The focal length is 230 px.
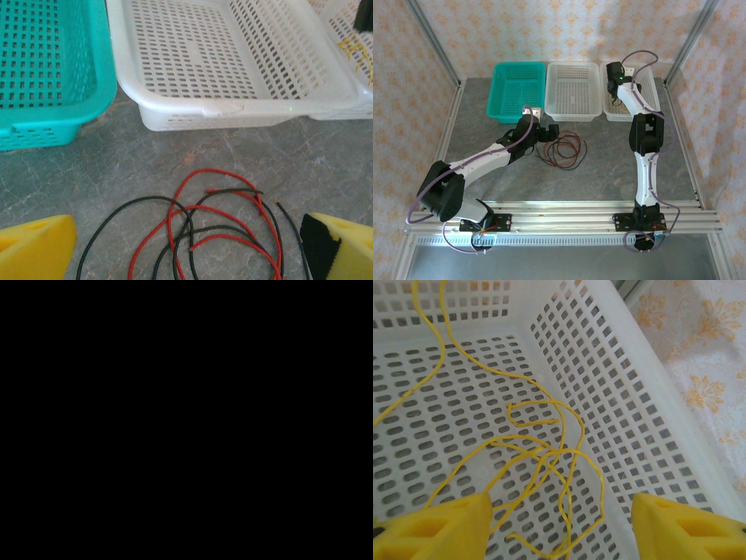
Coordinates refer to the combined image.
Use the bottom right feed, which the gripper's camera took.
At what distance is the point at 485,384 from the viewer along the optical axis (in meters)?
0.219

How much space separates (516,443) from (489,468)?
0.032 meters

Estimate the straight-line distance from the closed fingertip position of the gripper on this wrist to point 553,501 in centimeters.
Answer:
11.9

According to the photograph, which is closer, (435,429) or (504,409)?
(435,429)

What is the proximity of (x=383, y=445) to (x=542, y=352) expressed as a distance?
162 millimetres

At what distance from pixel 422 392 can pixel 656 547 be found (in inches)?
7.89

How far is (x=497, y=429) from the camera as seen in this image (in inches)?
8.11

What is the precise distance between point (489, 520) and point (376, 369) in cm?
17.4

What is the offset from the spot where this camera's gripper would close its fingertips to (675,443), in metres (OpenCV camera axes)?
(0.084, -0.017, 0.074)

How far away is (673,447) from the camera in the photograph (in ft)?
0.556

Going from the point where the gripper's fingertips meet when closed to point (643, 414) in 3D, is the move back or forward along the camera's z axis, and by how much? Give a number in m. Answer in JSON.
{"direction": "forward", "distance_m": 0.087}

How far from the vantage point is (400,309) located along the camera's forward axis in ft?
0.606

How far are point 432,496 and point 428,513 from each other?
0.366ft

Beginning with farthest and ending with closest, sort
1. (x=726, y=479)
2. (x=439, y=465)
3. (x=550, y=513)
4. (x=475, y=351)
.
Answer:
(x=475, y=351)
(x=550, y=513)
(x=439, y=465)
(x=726, y=479)

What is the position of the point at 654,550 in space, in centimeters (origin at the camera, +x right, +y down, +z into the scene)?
(3.0, 4.3, 7.3)

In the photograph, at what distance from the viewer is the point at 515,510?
0.189m

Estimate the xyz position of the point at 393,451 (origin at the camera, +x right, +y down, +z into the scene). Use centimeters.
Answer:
(-12.7, 2.5, 17.0)

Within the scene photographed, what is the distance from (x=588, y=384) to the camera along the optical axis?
21.2cm

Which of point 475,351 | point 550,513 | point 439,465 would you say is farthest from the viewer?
point 475,351

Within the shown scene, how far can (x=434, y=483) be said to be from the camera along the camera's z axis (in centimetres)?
17.3

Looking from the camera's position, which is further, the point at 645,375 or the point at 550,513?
the point at 550,513

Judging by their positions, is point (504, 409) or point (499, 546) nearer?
point (499, 546)

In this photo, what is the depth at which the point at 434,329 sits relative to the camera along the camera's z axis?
0.205 metres

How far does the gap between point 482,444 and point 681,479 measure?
16.3 centimetres

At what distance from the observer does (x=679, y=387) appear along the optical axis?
34.0cm

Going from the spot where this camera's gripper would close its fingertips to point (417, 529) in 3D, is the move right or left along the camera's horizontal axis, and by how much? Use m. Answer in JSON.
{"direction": "left", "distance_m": 0.045}

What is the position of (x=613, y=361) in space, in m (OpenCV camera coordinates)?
(0.043, -0.047, 0.188)
